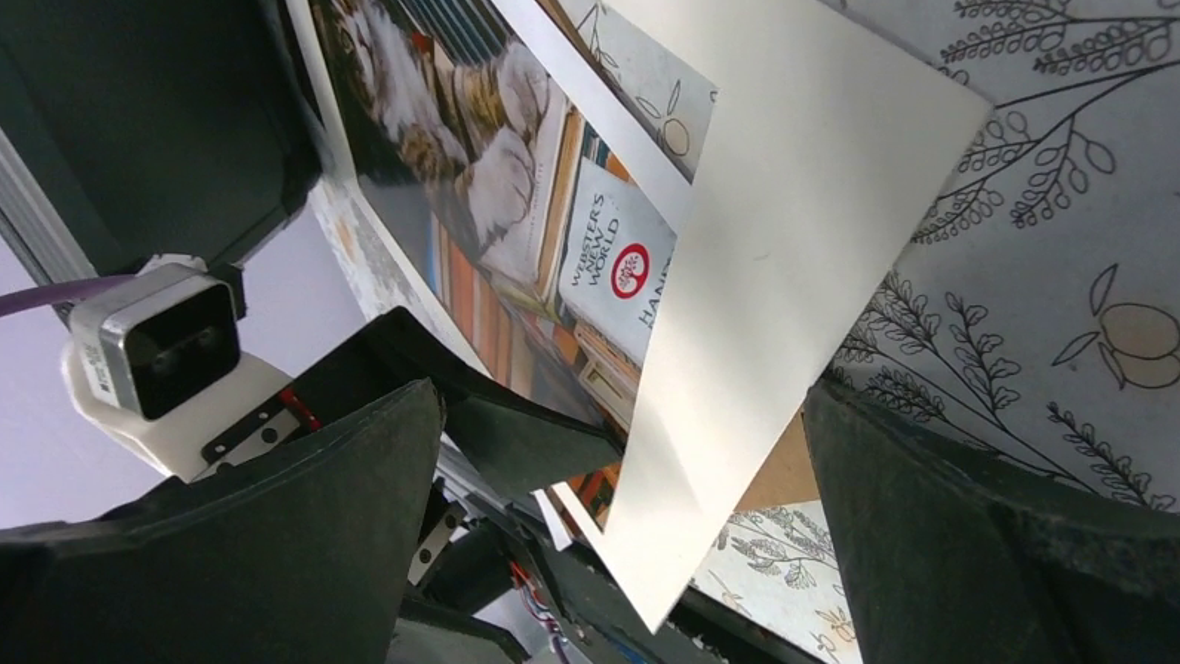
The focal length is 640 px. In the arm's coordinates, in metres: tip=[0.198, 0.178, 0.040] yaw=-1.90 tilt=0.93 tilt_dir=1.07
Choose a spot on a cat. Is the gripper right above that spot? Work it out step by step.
Cat: pixel (460, 114)
Going straight down, the gripper lands at: (733, 329)
Offset right in the picture ≈ -0.154 m
Offset up in the picture ≈ 0.003 m
Picture right, in the arm's axes = (cos(yaw), sin(yaw)) = (cos(-1.90), sin(-1.90)) = (-0.323, -0.946)
Picture up, in the arm's axes = (-sin(yaw), cos(yaw)) = (0.946, -0.323)
Move = offset right × picture right + offset up × picture up = -0.154 × (-0.323, -0.946) + 0.003 × (0.946, -0.323) = (0.053, 0.145) m
Target = tip + move = (0.198, 0.178) + (0.053, 0.145) = (0.251, 0.323) m
Length of the move = √(0.053² + 0.145²) = 0.154 m
Lined up (within 0.02 m)? 0.154 ≥ 0.02, so no
